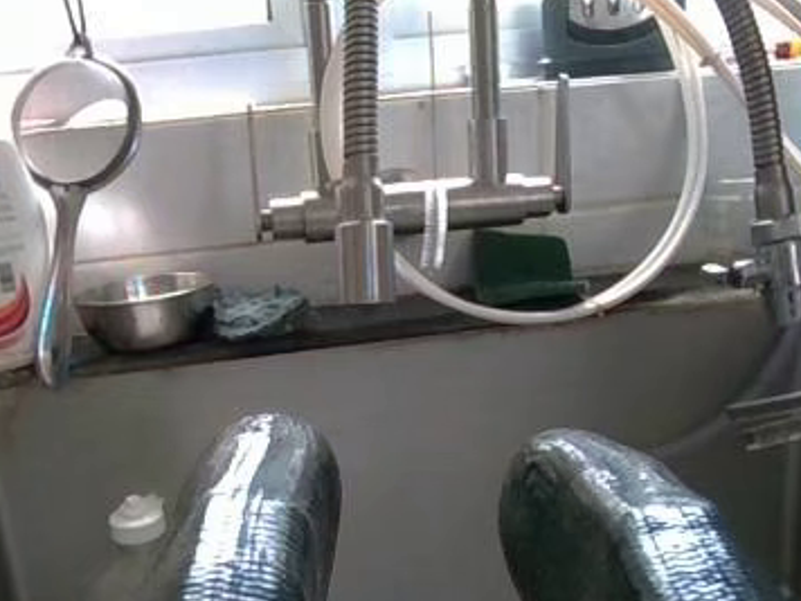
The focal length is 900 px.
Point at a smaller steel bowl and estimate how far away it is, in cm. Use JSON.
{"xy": [140, 311], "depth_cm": 51.2}
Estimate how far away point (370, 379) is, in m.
0.539
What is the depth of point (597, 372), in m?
0.561
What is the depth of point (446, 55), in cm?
55.2
